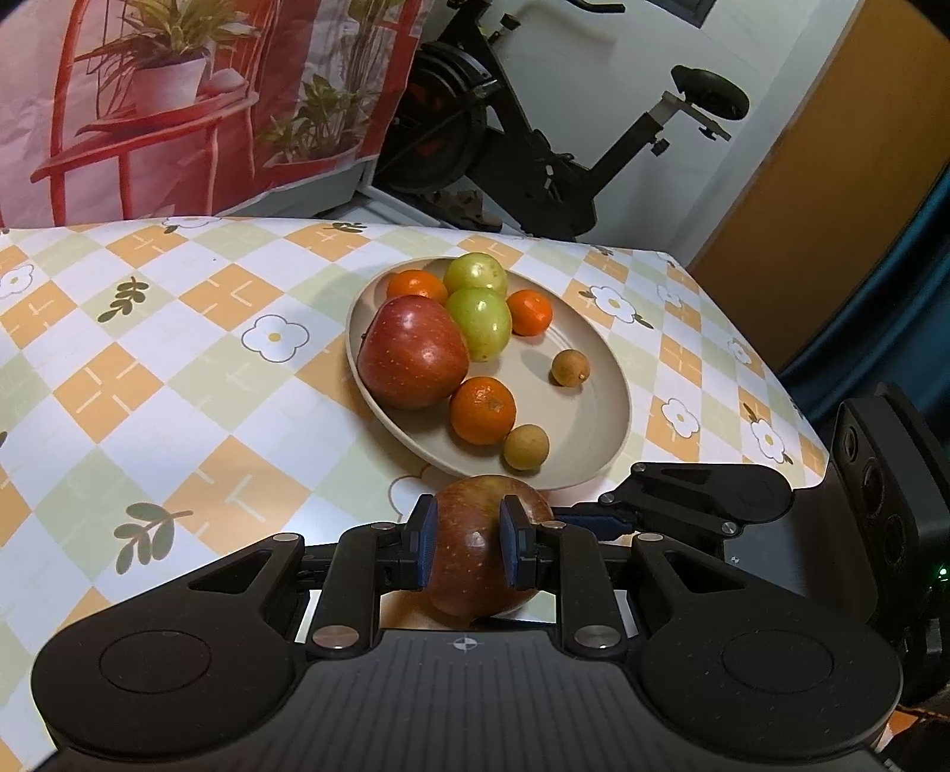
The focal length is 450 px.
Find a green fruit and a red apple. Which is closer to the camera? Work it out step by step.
Green fruit: at (480, 312), depth ≈ 27.0 cm
Red apple: at (414, 355), depth ≈ 21.7 cm
Comparison: 21.7 < 27.0
Closer to the camera: red apple
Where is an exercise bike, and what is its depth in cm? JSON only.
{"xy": [440, 138], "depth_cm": 112.5}
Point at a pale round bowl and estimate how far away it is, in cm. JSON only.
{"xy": [585, 421], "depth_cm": 29.8}
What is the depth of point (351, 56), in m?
0.75
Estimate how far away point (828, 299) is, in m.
0.68
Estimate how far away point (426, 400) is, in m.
0.23
